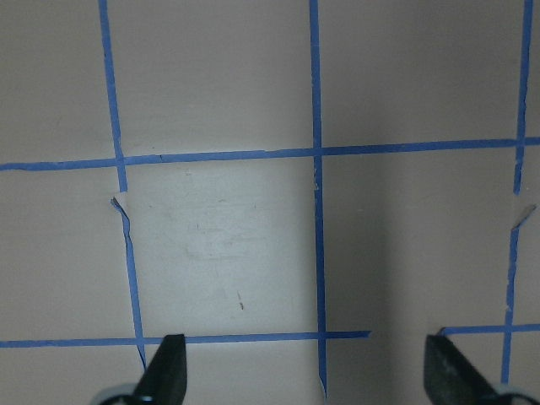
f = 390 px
Looking at this photo, is point [40, 366] farther from the camera than point [355, 30]?
=> yes
What's the depth to point [11, 191] in inches? A rough figure will do. Say it as you would aloud.
=> nineteen inches
Check whether the distance from the camera to point [13, 378] exceeds 50 inches.
=> no
So how far away from us is point [263, 320] in this picture in inches? A rough figure will do. Say it as you would aloud.
=> twenty inches
please estimate depth for point [416, 322]
(Unit: inches) A rough figure will do. Say it as you would aloud.
=> twenty inches
In this photo, does point [93, 273] lie less than 9 inches from the point the shot was taken from?
=> no
distance point [11, 191] and point [263, 320]
(Unit: inches) A rough figure will do. Say it as you would aloud.
=> fourteen inches
